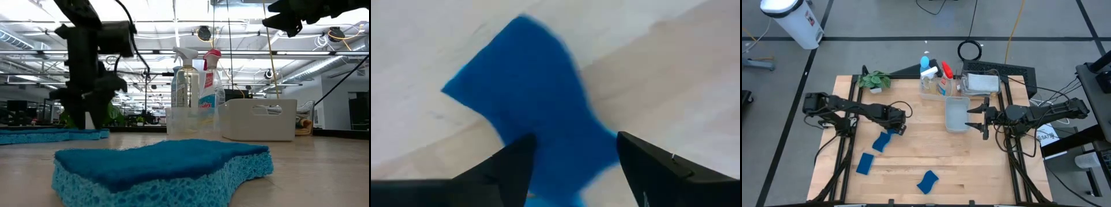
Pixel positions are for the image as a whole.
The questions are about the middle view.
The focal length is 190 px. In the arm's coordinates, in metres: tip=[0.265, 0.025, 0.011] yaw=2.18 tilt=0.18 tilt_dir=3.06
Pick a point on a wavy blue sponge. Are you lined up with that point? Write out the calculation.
Wavy blue sponge: pixel (527, 110)
Where the gripper would land: (572, 134)
Offset right in the image: about -0.028 m
Offset up in the image: about 0.016 m
Image right, in the arm's axes = (cos(yaw), sin(yaw)) = (cos(2.18), sin(2.18)) = (-0.572, 0.820)
Image up, in the arm's axes = (-sin(yaw), cos(yaw)) = (-0.820, -0.572)
Move = offset right * image right + offset up * image up = -0.028 * (-0.572, 0.820) + 0.016 * (-0.820, -0.572) = (0.003, -0.032) m
Goal = tip + move = (0.265, 0.025) + (0.003, -0.032) = (0.268, -0.007) m
Distance to move = sqrt(0.003^2 + (-0.032)^2) = 0.032 m
Lined up (within 0.02 m)? 0.032 >= 0.02, so no
